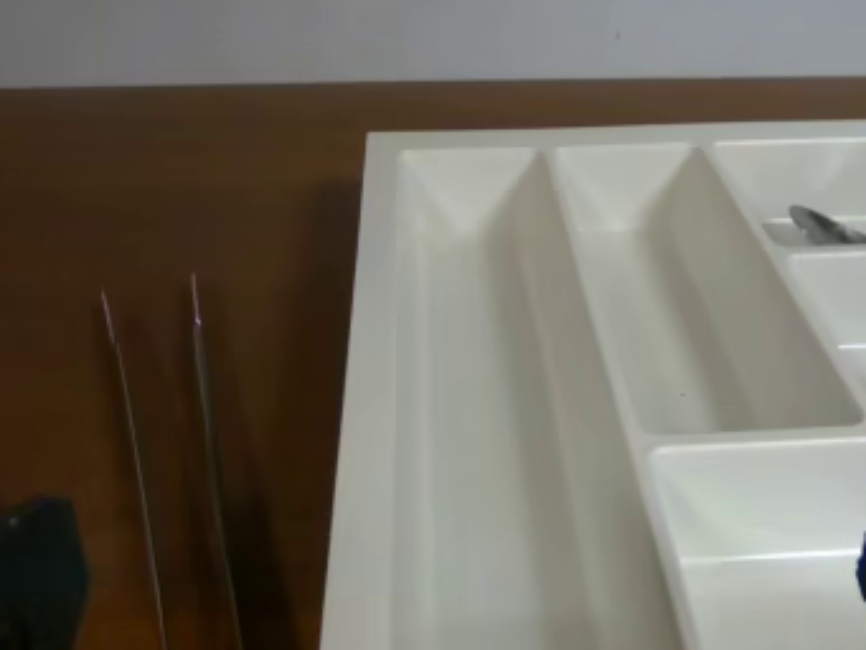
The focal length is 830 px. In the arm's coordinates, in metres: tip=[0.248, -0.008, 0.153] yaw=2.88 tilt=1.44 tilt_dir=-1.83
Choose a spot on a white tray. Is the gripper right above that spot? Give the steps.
White tray: pixel (542, 493)
Spot straight below the gripper: below the image
Gap right in the image ≈ 0.025 m
Gap up in the image ≈ 0.140 m
Image right, in the arm's axes = (cos(yaw), sin(yaw)) = (cos(2.88), sin(2.88)) = (-0.966, 0.259)
Image up, in the arm's axes = (-sin(yaw), cos(yaw)) = (-0.259, -0.966)
Move = gap right · image right + gap up · image up = 0.025 · (-0.966, 0.259) + 0.140 · (-0.259, -0.966) = (-0.060, -0.129) m
Target = tip + move = (0.248, -0.008) + (-0.060, -0.129) = (0.188, -0.137) m
Distance to move = √((-0.060)² + (-0.129)²) = 0.142 m
Lined up (within 0.02 m)? 0.142 ≥ 0.02, so no
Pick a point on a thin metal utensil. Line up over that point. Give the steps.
Thin metal utensil: pixel (102, 290)
Spot straight below the gripper: below the image
Gap right in the image ≈ -0.182 m
Gap up in the image ≈ 0.257 m
Image right, in the arm's axes = (cos(yaw), sin(yaw)) = (cos(2.88), sin(2.88)) = (-0.966, 0.259)
Image up, in the arm's axes = (-sin(yaw), cos(yaw)) = (-0.259, -0.966)
Move = gap right · image right + gap up · image up = -0.182 · (-0.966, 0.259) + 0.257 · (-0.259, -0.966) = (0.109, -0.295) m
Target = tip + move = (0.248, -0.008) + (0.109, -0.295) = (0.357, -0.303) m
Distance to move = √(0.109² + (-0.295)²) = 0.314 m
Lined up already (within 0.02 m)? 0.314 ≥ 0.02, so no
